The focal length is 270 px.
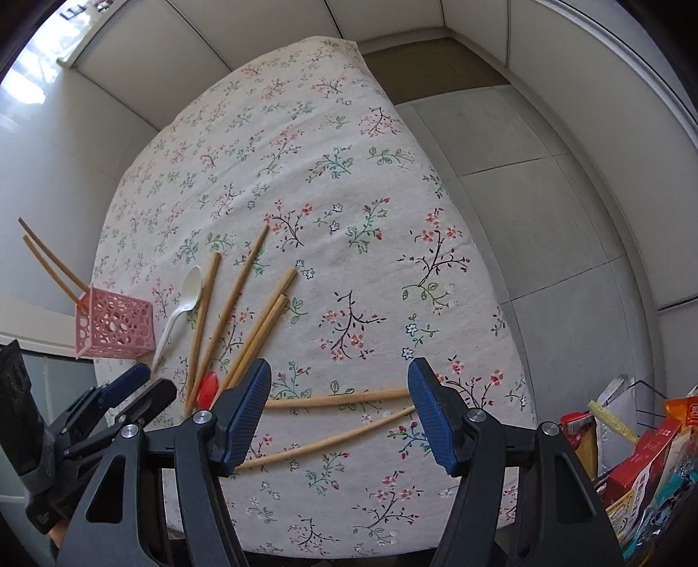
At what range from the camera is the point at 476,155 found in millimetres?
524

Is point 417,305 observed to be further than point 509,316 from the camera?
No

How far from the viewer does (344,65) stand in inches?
11.24

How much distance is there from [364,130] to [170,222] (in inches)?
11.59

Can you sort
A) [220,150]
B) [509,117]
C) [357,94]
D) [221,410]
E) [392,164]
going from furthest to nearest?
[509,117] → [220,150] → [357,94] → [392,164] → [221,410]

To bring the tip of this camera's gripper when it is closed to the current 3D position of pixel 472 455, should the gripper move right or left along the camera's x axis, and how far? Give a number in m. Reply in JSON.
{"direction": "right", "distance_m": 0.036}

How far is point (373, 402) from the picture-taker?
0.194 metres

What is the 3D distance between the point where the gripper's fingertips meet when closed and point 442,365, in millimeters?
92

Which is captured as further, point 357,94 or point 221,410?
point 357,94

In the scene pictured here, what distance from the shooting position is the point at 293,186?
0.255 metres

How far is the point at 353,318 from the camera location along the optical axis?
212 millimetres

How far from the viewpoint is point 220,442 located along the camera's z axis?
0.067m

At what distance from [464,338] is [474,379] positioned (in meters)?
0.032

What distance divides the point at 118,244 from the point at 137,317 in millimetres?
246

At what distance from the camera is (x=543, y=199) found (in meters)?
0.452

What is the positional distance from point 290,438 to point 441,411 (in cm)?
17.4

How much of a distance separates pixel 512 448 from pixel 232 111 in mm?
502

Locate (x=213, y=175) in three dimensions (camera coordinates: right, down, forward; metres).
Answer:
(-0.177, -0.164, 0.314)

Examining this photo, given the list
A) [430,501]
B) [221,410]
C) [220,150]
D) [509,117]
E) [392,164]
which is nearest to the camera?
[221,410]

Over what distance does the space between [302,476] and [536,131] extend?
2.873ft

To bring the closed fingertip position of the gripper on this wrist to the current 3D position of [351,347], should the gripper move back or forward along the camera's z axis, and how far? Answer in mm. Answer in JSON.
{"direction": "forward", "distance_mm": 79}

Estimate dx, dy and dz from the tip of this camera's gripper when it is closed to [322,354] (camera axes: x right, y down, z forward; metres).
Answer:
(-0.016, 0.012, 0.085)

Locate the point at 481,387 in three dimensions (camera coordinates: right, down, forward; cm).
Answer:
(10.4, 6.8, 16.9)

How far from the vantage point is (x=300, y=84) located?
0.996 ft

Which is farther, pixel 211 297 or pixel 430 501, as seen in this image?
pixel 211 297

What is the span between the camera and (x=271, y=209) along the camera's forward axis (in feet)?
0.850

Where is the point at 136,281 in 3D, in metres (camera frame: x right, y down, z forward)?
(-0.318, -0.020, 0.327)
